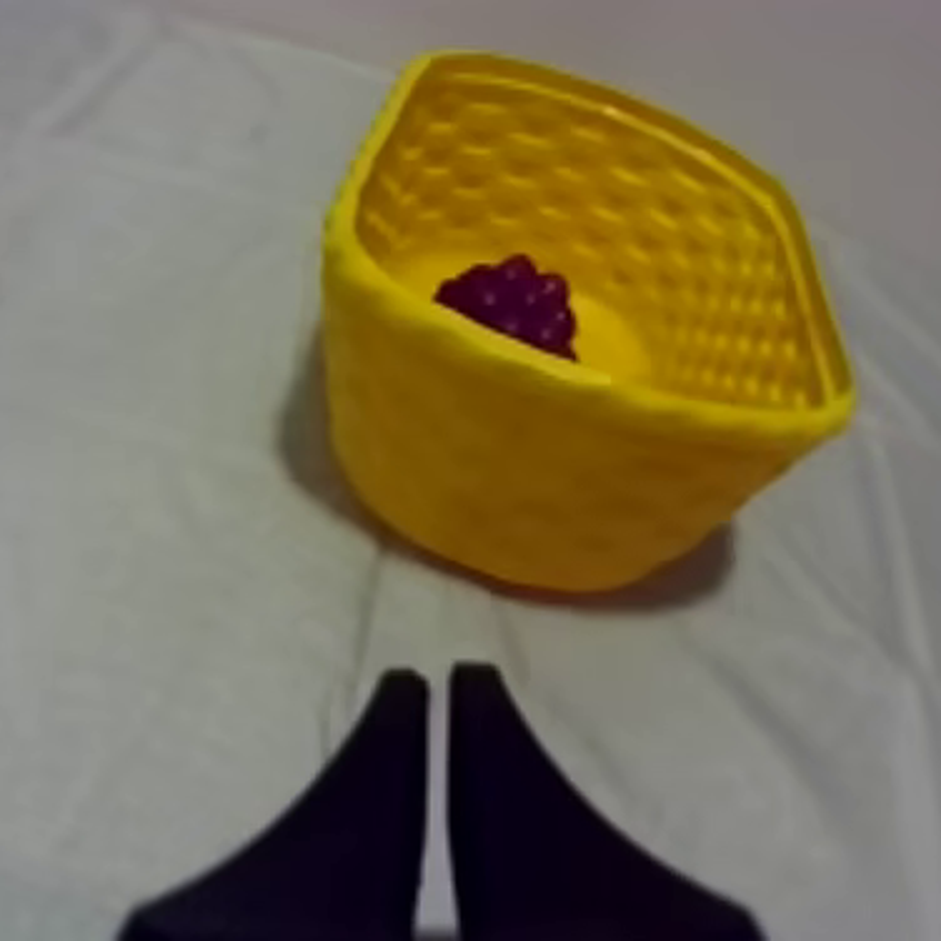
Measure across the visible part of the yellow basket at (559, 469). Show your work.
Actual span ≈ 15.5 cm
Edge pixels: (329, 227), (801, 452)
Span in pixels = √((801 - 329)² + (452 - 227)²) = 523 px
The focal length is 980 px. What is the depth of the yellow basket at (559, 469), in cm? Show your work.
Distance from the camera = focal length · actual span / span in pixels = 980 · 15.5 / 523 = 29.0 cm
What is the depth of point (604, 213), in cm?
45.3
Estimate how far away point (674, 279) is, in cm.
45.1
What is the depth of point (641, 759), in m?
0.311
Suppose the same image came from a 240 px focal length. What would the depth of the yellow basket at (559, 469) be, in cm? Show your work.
Distance from the camera = focal length · actual span / span in pixels = 240 · 15.5 / 523 = 7.1 cm
